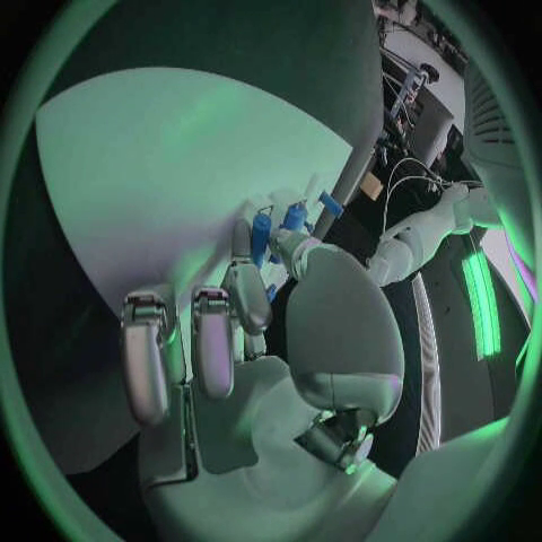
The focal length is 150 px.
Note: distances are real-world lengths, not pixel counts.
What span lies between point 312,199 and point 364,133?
0.763ft

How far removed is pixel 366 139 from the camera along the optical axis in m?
0.295

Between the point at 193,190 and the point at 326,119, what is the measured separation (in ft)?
0.471

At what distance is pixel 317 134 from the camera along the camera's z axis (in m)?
0.127

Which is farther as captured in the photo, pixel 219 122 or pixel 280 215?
pixel 280 215

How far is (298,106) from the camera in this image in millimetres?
86

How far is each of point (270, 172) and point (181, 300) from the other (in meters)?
0.115

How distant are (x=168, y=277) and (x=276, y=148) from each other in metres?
0.109

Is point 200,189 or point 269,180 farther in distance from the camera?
point 269,180

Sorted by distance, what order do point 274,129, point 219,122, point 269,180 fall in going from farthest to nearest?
point 269,180 → point 274,129 → point 219,122

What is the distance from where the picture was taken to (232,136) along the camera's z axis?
2.74 inches

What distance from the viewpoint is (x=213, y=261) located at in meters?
0.127

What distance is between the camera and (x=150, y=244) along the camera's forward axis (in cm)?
6.9

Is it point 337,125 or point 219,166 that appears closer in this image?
point 219,166

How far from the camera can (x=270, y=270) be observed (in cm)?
27.1

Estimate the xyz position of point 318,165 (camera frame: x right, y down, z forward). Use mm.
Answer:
(66, -108, 171)

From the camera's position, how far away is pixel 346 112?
0.139m

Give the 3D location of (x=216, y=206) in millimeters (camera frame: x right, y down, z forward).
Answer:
(-34, -34, 94)

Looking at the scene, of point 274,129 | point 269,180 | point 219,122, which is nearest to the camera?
point 219,122

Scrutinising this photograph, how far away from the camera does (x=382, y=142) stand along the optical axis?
0.479m

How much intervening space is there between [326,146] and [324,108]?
53 millimetres

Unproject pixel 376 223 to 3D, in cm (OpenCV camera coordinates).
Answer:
(194.0, -67.4, 223.7)
